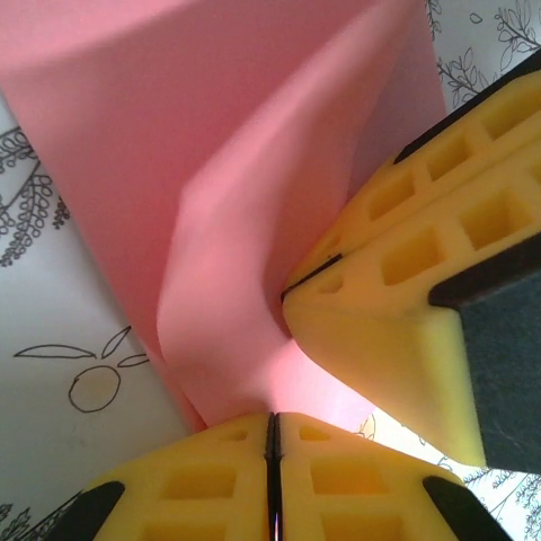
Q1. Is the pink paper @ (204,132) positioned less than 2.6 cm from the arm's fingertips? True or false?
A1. False

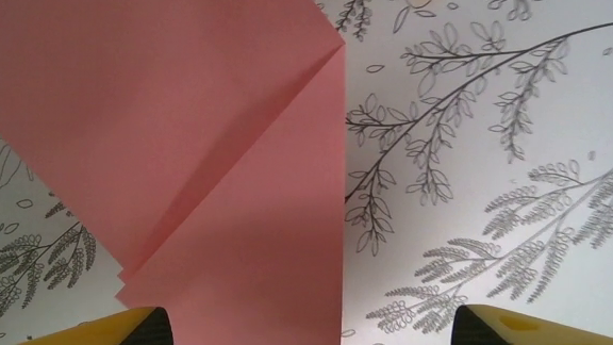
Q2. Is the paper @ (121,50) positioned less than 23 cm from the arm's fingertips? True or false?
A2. True

